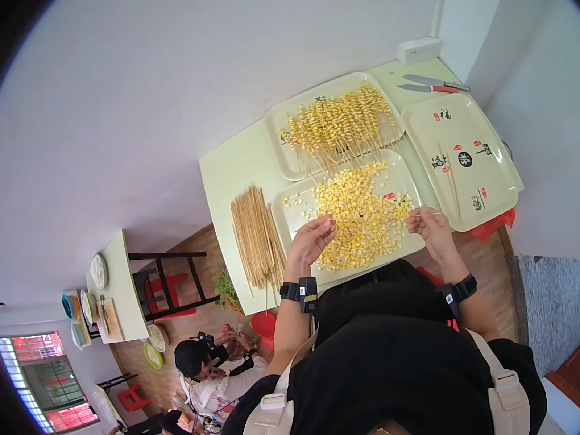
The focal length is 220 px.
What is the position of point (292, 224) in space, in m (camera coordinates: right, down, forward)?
(0.008, 0.019, 0.621)

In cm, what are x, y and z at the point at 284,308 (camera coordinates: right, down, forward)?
(-1.3, 18.1, 41.9)

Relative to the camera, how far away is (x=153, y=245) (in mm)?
1162

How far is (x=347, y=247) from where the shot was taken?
548mm

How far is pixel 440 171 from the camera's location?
49.2 centimetres

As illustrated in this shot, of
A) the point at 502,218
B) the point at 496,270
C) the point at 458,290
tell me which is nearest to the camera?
the point at 458,290

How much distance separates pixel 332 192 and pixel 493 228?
2.849 ft

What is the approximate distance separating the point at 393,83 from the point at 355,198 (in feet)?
1.359

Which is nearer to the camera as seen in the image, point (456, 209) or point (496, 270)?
point (456, 209)

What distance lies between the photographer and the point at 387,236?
52.4cm

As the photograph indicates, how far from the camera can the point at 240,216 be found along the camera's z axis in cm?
67.3

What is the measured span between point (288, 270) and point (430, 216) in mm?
300

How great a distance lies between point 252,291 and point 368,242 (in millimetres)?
365

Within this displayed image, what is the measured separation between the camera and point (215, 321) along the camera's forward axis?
1524 mm

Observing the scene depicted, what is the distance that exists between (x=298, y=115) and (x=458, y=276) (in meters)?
0.608

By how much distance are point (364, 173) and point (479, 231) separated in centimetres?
75.1

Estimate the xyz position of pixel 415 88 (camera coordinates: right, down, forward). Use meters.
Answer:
(0.379, -0.410, 0.530)

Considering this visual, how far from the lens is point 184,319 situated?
164.1 centimetres

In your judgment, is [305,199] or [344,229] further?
[305,199]

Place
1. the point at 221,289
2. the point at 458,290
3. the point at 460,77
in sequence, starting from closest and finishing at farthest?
the point at 458,290 < the point at 460,77 < the point at 221,289

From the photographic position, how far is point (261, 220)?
2.122ft

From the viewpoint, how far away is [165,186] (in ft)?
2.809

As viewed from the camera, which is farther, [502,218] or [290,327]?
[502,218]
